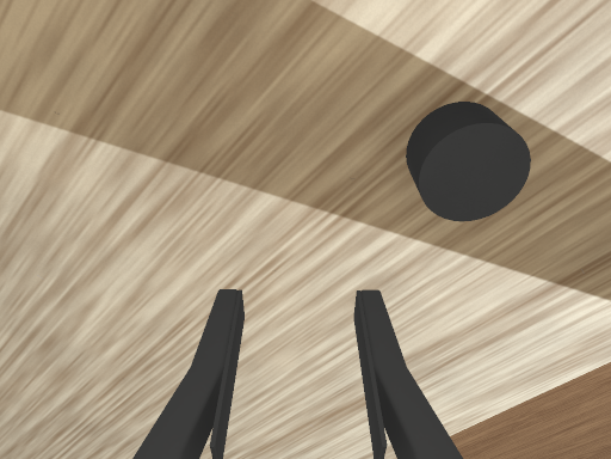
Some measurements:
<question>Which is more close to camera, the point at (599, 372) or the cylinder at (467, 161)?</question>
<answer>the cylinder at (467, 161)</answer>
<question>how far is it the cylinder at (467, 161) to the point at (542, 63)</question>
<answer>5.0cm</answer>
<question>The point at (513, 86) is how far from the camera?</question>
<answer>16.4cm</answer>
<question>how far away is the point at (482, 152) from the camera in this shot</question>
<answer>15.2cm</answer>
